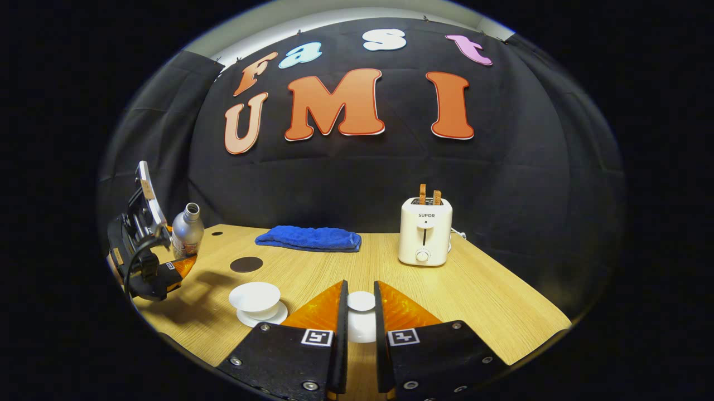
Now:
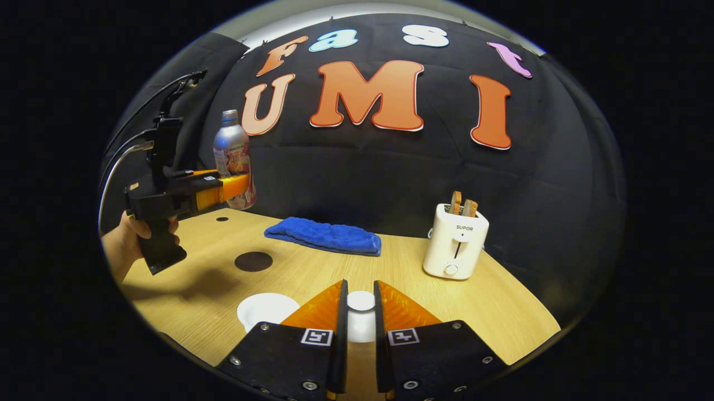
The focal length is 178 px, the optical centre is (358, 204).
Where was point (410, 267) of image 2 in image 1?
[387, 258]
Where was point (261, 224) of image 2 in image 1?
[252, 234]
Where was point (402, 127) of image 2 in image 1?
[366, 132]
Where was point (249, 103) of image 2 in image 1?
[229, 123]
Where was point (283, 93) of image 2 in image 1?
[258, 112]
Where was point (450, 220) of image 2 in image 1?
[414, 210]
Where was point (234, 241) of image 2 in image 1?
[229, 250]
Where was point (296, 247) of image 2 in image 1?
[283, 250]
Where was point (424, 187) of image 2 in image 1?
[395, 184]
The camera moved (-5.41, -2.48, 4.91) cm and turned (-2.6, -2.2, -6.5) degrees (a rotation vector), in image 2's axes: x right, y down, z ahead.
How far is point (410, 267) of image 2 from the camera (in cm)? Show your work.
In image 1: (387, 258)
Lens distortion: too large to triangulate
Estimated depth ≈ 42.6 cm
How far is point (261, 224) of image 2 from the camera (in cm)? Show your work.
In image 1: (252, 234)
Lens distortion: too large to triangulate
Estimated depth ≈ 61.4 cm
